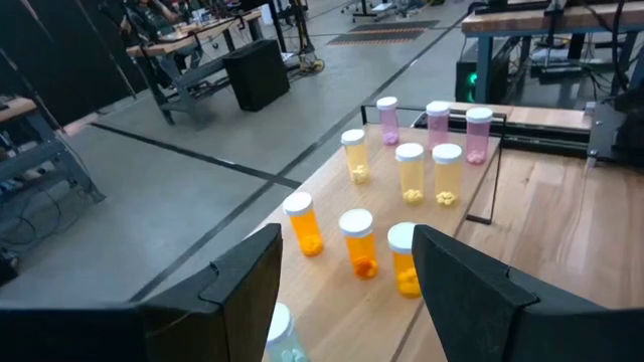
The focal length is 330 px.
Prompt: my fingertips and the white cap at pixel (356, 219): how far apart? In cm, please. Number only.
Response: 14.7

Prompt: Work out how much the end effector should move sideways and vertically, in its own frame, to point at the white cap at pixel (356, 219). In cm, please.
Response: 1.5 right and 5.8 down

